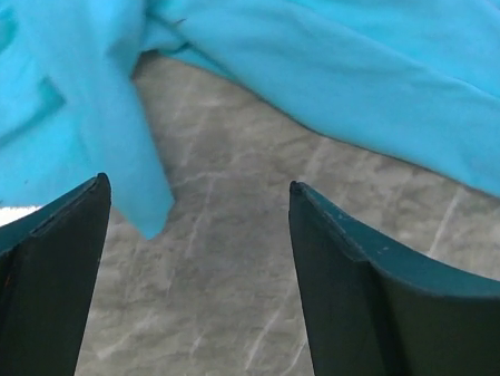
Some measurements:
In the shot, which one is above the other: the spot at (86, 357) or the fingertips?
The fingertips
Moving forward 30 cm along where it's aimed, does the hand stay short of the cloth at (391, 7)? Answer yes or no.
No
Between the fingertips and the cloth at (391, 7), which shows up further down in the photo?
The fingertips
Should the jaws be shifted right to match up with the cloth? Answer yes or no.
Yes
